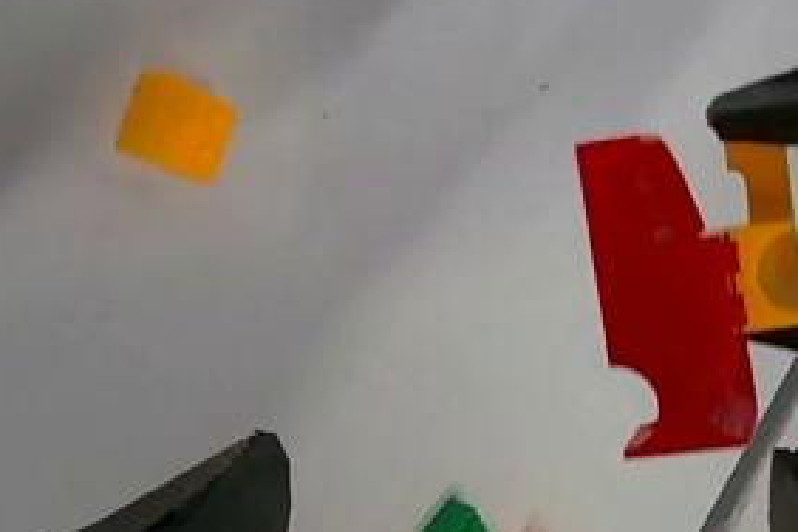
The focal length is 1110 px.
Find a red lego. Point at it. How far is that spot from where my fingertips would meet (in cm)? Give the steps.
Where the fingertips would meet: at (523, 461), depth ≈ 14.9 cm
Red lego: at (669, 295), depth ≈ 16.2 cm
Ahead = object depth − fingertip depth = 16.2 − 14.9 = 1.3 cm
Right of the fingertips ≈ 2.1 cm
Down from the fingertips ≈ -2.3 cm
Straight-line distance = √(ahead² + right² + down²) = √(1.3² + 2.1² + (-2.3)²) = 3.4 cm
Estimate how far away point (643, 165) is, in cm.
16.1
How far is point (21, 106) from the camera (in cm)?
18.6
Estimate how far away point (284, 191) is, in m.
0.23
